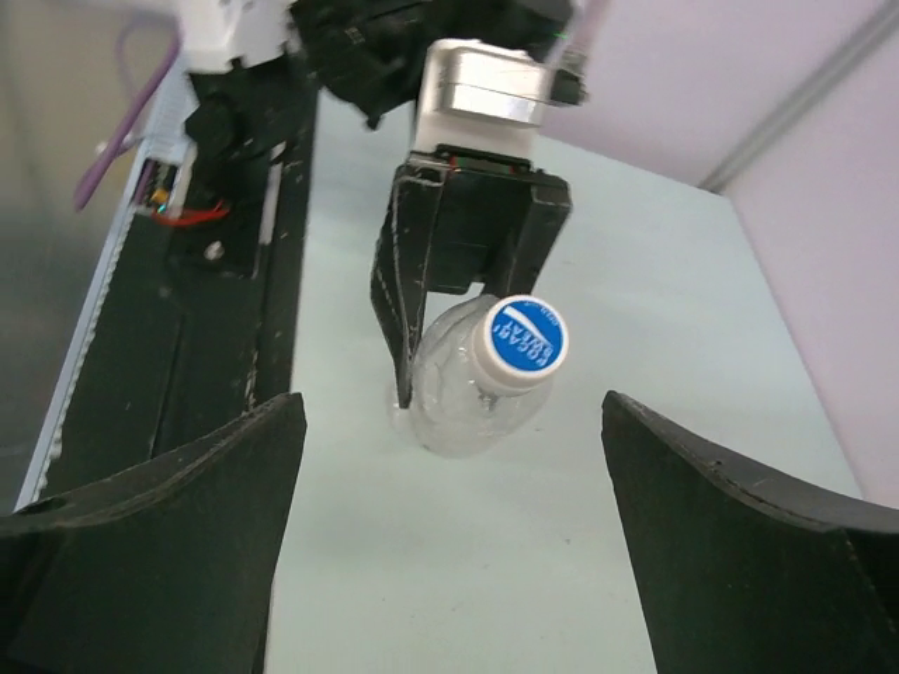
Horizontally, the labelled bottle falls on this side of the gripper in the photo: right
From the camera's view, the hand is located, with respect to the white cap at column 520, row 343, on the left.
